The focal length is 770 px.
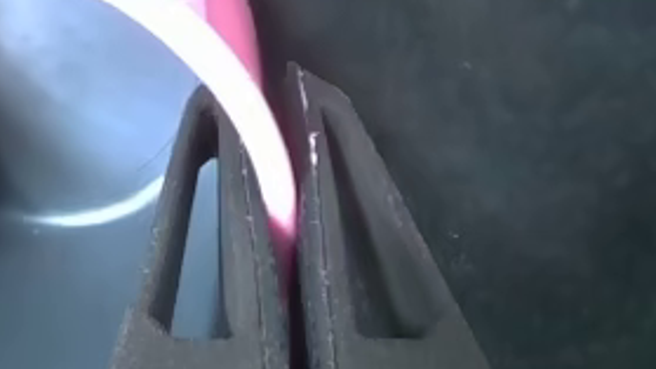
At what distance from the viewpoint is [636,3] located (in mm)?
141

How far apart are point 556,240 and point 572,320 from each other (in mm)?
18

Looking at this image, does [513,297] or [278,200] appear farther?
[513,297]

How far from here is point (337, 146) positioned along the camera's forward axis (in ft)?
0.307

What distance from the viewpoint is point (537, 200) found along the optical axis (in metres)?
0.154

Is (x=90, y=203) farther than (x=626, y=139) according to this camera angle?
No

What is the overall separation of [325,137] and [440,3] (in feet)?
0.184

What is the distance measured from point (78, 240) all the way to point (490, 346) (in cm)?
8.8

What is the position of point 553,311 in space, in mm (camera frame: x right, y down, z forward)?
(44, 25, 163)

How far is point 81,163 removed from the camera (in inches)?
4.91

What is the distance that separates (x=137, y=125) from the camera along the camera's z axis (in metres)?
0.123

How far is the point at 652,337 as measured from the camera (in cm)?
16.6

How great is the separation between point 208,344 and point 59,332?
0.170 ft

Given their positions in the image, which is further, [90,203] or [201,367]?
[90,203]

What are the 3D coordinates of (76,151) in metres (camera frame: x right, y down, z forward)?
(-0.042, -0.005, 0.124)

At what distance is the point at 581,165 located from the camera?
15.2 cm

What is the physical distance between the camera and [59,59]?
0.384 feet

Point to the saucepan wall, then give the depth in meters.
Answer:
[257, 144], 0.079 meters
